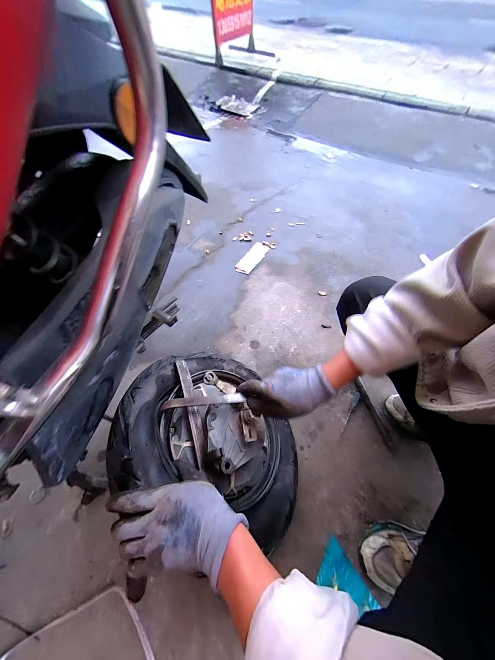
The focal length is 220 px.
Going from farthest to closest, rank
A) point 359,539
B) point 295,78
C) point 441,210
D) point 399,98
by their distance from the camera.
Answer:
point 295,78 → point 399,98 → point 441,210 → point 359,539

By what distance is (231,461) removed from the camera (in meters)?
0.370

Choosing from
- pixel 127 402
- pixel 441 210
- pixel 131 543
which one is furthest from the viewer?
pixel 441 210

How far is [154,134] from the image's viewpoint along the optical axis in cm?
20.4

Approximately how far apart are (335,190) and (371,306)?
3.498 feet

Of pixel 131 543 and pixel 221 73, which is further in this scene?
pixel 221 73

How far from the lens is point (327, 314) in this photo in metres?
0.781

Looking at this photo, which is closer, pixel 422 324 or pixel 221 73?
pixel 422 324

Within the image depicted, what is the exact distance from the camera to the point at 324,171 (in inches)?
47.86

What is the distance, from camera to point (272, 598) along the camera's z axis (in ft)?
0.690

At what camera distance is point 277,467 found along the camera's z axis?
466 millimetres

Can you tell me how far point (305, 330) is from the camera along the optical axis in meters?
0.743

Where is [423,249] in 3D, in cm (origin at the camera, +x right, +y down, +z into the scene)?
(69.9, -32.0, 88.7)

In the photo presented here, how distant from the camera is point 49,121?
190 mm

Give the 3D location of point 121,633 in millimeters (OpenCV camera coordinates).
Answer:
(-219, 528, 388)

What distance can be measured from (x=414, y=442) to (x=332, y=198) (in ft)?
3.578

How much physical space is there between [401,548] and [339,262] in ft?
2.741

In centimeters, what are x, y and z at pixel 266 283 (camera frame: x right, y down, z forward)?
(7.1, -17.6, 85.2)

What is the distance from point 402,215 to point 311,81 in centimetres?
126.3

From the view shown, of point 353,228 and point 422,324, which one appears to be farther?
point 353,228

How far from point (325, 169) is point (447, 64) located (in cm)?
101.2

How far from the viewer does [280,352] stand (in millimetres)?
702

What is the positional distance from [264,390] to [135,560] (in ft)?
0.840
